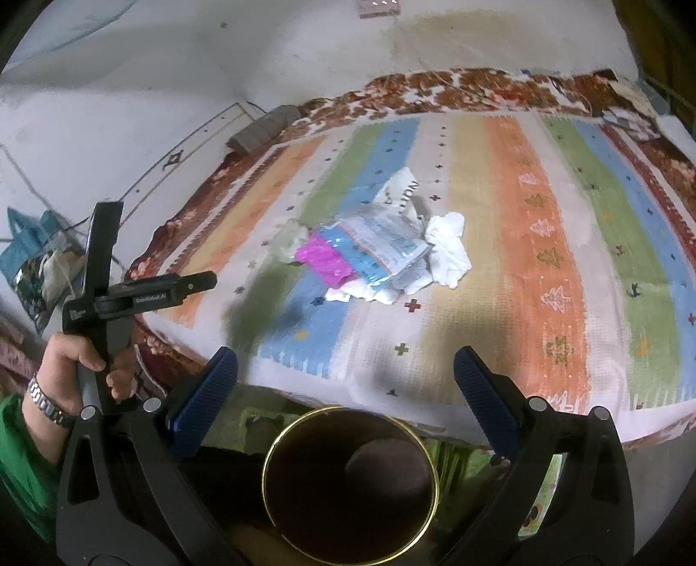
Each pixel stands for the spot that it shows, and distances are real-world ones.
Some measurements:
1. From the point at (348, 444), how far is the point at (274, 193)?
approximately 0.661 m
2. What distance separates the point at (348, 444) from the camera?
approximately 0.460 m
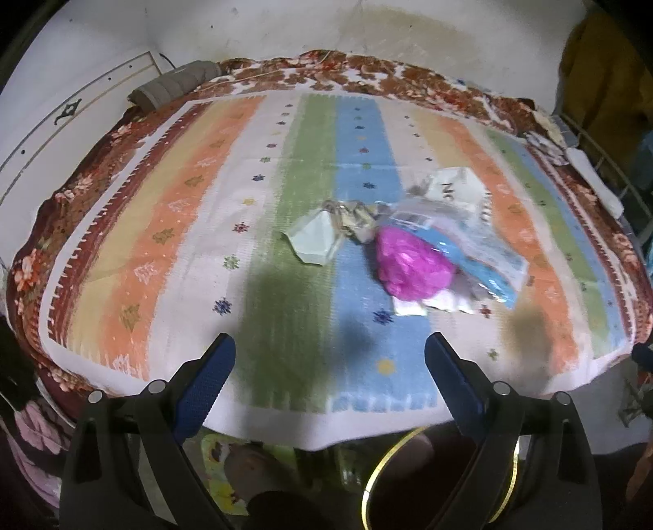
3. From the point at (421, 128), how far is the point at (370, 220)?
approximately 0.455 m
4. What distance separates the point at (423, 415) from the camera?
approximately 0.235 m
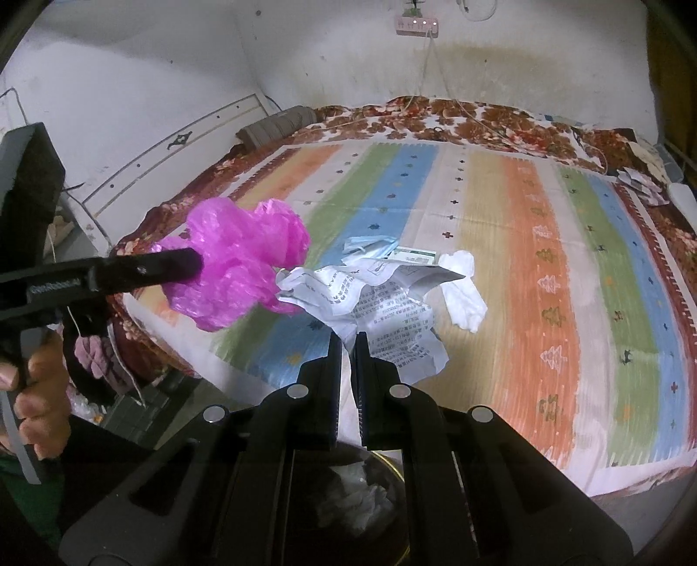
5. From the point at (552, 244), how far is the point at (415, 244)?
approximately 0.274 m
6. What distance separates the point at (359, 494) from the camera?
approximately 0.371 m
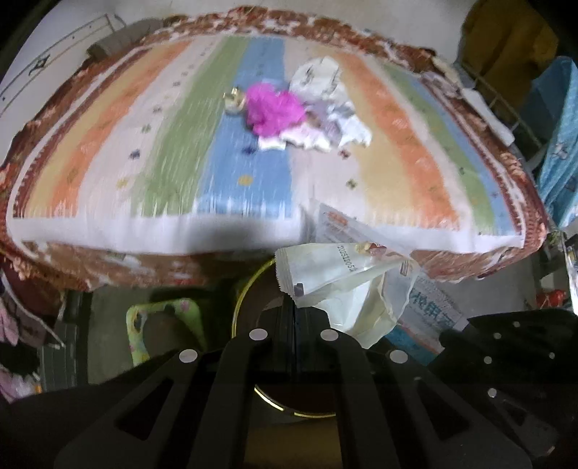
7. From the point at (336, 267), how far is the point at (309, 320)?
approximately 0.037 m
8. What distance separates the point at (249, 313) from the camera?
approximately 0.270 m
